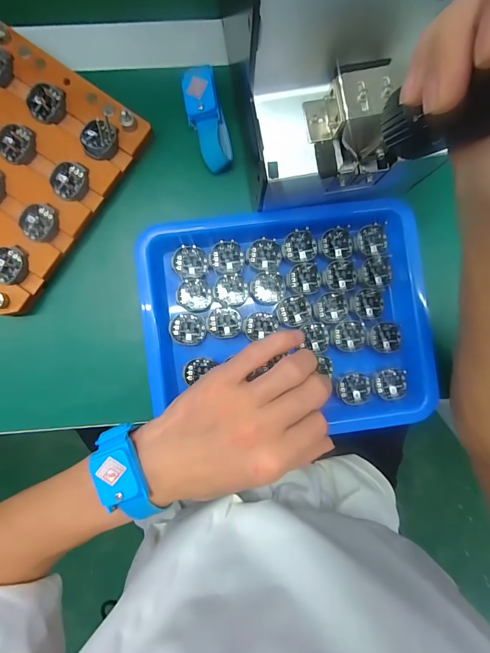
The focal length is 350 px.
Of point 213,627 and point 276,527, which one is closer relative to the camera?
point 213,627

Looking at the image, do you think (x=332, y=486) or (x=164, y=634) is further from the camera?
(x=332, y=486)

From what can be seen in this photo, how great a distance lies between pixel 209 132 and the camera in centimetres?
27.9

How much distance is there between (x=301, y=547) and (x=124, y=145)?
0.36m

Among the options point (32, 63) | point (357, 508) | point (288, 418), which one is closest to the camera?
point (288, 418)

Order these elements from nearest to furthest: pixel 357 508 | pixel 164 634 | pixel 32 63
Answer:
pixel 164 634
pixel 32 63
pixel 357 508

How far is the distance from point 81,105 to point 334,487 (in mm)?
480

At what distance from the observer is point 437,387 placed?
26.5 cm

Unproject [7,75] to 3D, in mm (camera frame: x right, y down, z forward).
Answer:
(-188, -198, 274)

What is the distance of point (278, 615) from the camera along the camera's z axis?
23.7 centimetres

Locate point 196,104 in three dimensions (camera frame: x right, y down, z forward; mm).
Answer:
(-38, -177, 276)

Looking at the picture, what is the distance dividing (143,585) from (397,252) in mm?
319

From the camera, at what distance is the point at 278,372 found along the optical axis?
0.650ft

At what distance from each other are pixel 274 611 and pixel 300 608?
0.02 m

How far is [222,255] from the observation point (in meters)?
0.28

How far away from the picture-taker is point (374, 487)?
1.429 feet

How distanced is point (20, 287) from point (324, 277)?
0.24m

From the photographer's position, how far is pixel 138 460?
0.22 meters

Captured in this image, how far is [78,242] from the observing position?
10.96 inches

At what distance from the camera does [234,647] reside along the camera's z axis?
8.63 inches

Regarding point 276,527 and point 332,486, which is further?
point 332,486

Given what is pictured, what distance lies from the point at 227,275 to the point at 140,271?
6.6 centimetres

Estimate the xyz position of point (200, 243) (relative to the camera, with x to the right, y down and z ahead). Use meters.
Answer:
(-0.036, -0.067, 0.282)
